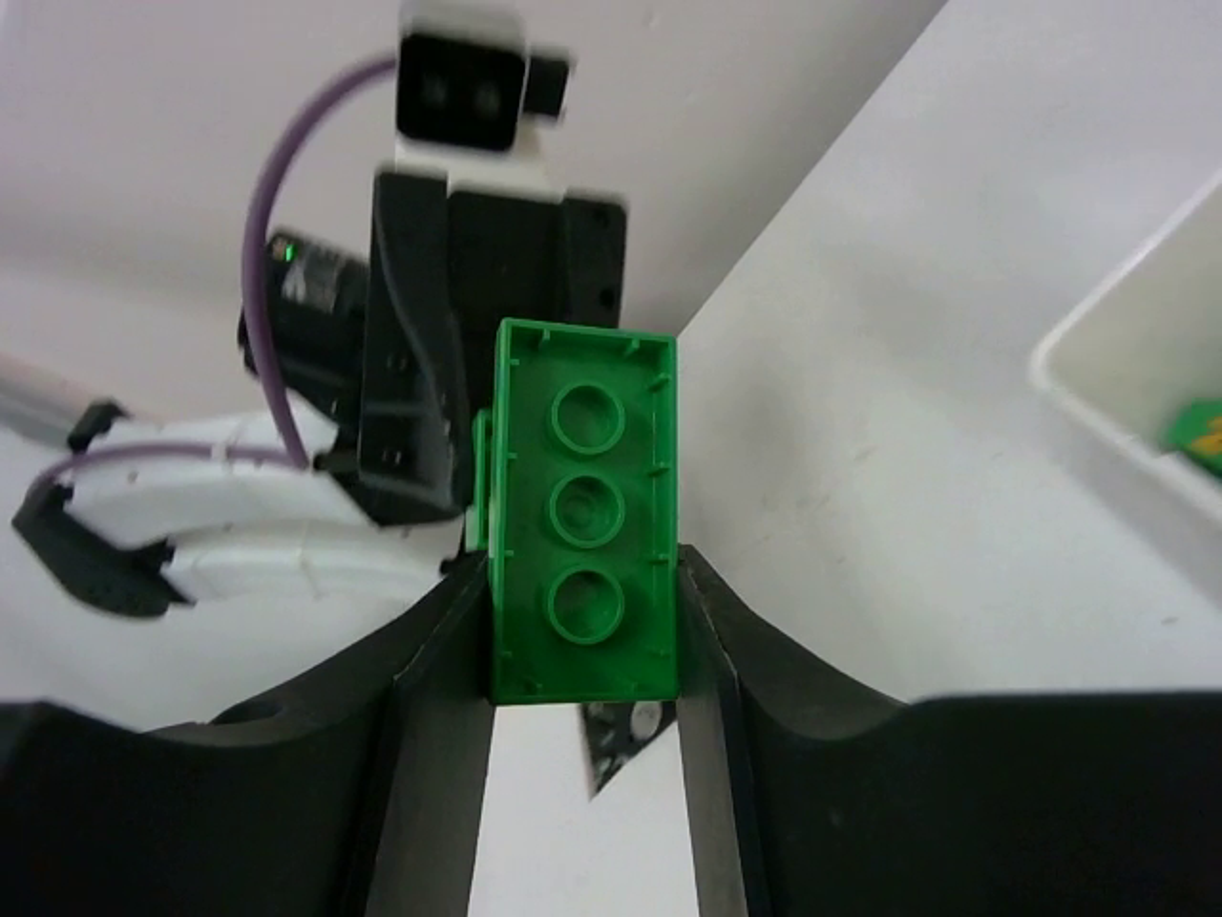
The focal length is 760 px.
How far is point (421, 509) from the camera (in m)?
0.398
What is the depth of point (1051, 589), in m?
0.320
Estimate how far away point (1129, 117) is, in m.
0.388
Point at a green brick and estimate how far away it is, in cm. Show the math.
Location: (583, 495)
Edge pixels: (582, 327), (582, 700)
Span in the image = 700 - 327 = 373 px
Actual span: about 6.4 cm
Distance from the camera = focal length * actual span / span in the image = 760 * 6.4 / 373 = 13.0 cm
